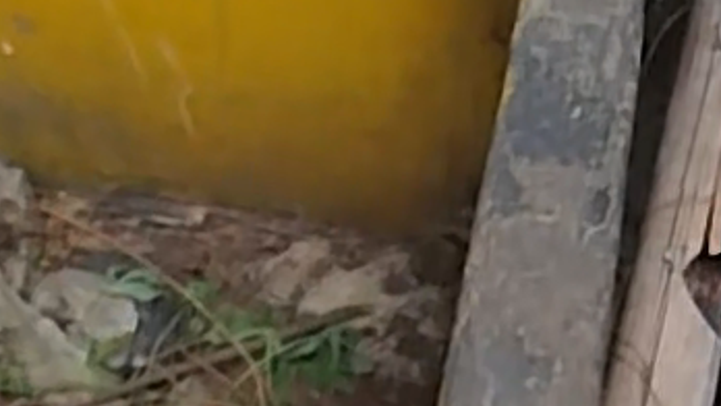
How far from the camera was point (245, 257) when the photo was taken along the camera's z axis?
1659mm

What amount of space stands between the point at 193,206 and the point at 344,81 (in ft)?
1.298

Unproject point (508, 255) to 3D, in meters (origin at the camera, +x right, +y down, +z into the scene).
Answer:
(0.091, 0.033, 0.723)

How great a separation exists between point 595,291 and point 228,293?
92.1 cm

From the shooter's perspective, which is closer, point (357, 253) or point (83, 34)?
point (83, 34)

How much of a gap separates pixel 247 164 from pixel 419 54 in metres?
0.362

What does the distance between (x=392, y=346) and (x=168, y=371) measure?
0.282 meters

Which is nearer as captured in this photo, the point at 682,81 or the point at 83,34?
the point at 682,81

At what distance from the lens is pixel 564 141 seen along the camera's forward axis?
0.772 metres

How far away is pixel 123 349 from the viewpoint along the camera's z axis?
1.470 metres

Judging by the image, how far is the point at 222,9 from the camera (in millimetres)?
1305

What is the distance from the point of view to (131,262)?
5.162 ft

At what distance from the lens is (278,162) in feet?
5.027

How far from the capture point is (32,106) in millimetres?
1558

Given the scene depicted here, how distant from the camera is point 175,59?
1.403 meters

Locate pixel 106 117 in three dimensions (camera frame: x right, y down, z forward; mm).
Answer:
(-323, -110, 1537)

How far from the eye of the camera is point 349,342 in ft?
4.991

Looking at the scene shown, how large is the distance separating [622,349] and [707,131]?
18.9 centimetres

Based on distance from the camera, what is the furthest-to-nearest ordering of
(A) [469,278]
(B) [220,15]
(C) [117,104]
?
(C) [117,104], (B) [220,15], (A) [469,278]

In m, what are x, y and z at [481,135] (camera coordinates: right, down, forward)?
(0.141, -0.078, 1.369)

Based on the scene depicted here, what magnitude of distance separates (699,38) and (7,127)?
40.16 inches

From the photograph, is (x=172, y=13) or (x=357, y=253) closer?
(x=172, y=13)

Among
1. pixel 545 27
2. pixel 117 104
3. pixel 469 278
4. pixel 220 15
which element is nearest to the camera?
pixel 469 278
